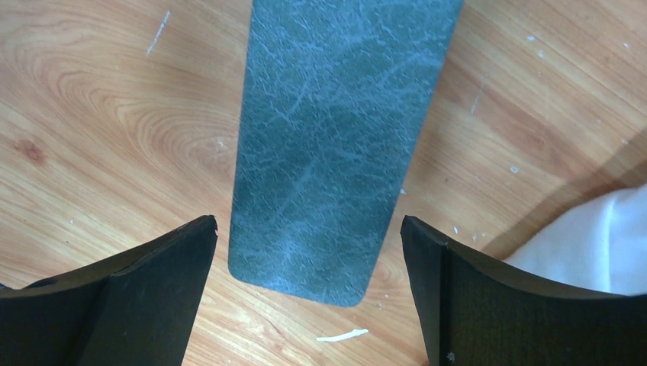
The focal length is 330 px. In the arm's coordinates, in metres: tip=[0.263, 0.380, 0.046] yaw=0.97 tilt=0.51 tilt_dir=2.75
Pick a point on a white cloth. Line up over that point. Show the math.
White cloth: pixel (587, 251)
Where the gripper would land: (307, 224)
Error right in the image ~ 0.117 m
Error up in the image ~ -0.002 m
Image right, in the arm's axes = (cos(yaw), sin(yaw)) = (cos(0.97), sin(0.97)) = (0.565, 0.825)
Image up, in the arm's axes = (-sin(yaw), cos(yaw)) = (-0.825, 0.565)
Move = error right * image right + error up * image up = 0.117 * (0.565, 0.825) + (-0.002) * (-0.825, 0.565) = (0.068, 0.095) m
Target = tip + move = (0.263, 0.380) + (0.068, 0.095) = (0.331, 0.475) m
Length of the move = sqrt(0.068**2 + 0.095**2) = 0.117 m
Lined up before the move (within 0.02 m)? 0.117 >= 0.02, so no
